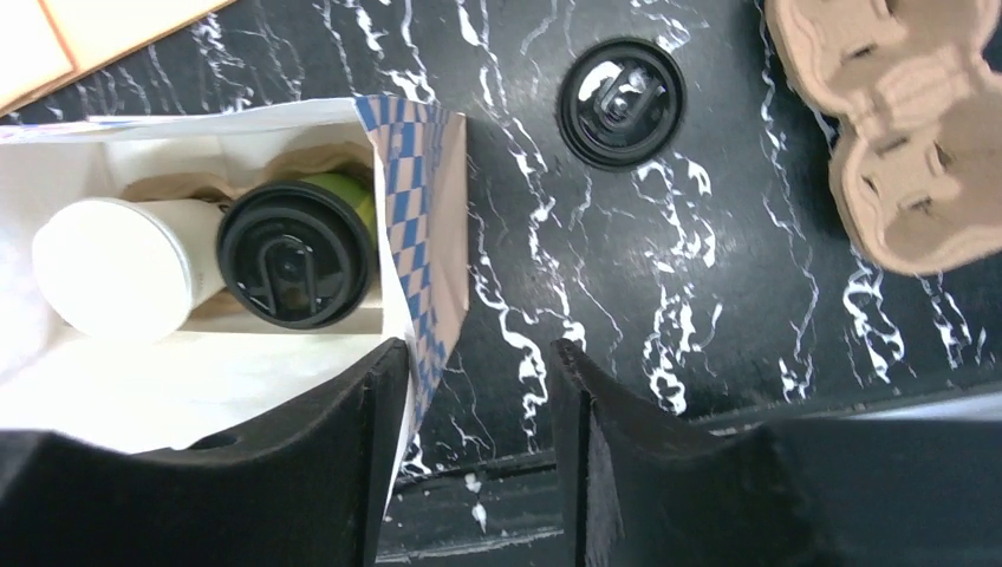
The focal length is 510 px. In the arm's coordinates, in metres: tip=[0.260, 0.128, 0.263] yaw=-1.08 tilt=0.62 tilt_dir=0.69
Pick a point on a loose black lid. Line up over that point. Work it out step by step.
Loose black lid: at (623, 104)
Where the gripper would land: (534, 223)
Error right in the image ≈ 0.060 m
Error up in the image ≈ 0.085 m
Image right, in the arm's axes = (cos(yaw), sin(yaw)) = (cos(-1.08), sin(-1.08)) = (0.471, -0.882)
Image up, in the arm's axes = (-sin(yaw), cos(yaw)) = (0.882, 0.471)
Move = error right × image right + error up × image up = 0.060 × (0.471, -0.882) + 0.085 × (0.882, 0.471) = (0.103, -0.013) m
Goal = tip + move = (0.260, 0.128) + (0.103, -0.013) = (0.363, 0.115) m
Length of the move = √(0.103² + (-0.013)²) = 0.104 m
Lined up to begin with (within 0.02 m)? 0.104 ≥ 0.02, so no
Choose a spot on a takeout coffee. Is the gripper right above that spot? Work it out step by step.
Takeout coffee: at (294, 249)
Where the gripper would land: (534, 223)
Error right in the image ≈ -0.121 m
Error up in the image ≈ 0.005 m, ignoring height (the point only appears below the landing spot because of the viewpoint)
Image right, in the arm's axes = (cos(yaw), sin(yaw)) = (cos(-1.08), sin(-1.08)) = (0.471, -0.882)
Image up, in the arm's axes = (-sin(yaw), cos(yaw)) = (0.882, 0.471)
Move = error right × image right + error up × image up = -0.121 × (0.471, -0.882) + 0.005 × (0.882, 0.471) = (-0.053, 0.109) m
Goal = tip + move = (0.260, 0.128) + (-0.053, 0.109) = (0.207, 0.237) m
Length of the move = √((-0.053)² + 0.109²) = 0.121 m
Lined up (within 0.02 m)? 0.121 ≥ 0.02, so no
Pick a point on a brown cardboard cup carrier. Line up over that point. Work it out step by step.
Brown cardboard cup carrier: at (910, 130)
Where the gripper would land: (534, 223)
Error right in the image ≈ 0.228 m
Error up in the image ≈ 0.065 m
Image right, in the arm's axes = (cos(yaw), sin(yaw)) = (cos(-1.08), sin(-1.08)) = (0.471, -0.882)
Image up, in the arm's axes = (-sin(yaw), cos(yaw)) = (0.882, 0.471)
Move = error right × image right + error up × image up = 0.228 × (0.471, -0.882) + 0.065 × (0.882, 0.471) = (0.165, -0.170) m
Goal = tip + move = (0.260, 0.128) + (0.165, -0.170) = (0.425, -0.042) m
Length of the move = √(0.165² + (-0.170)²) = 0.237 m
Lined up to begin with (within 0.02 m)? 0.237 ≥ 0.02, so no
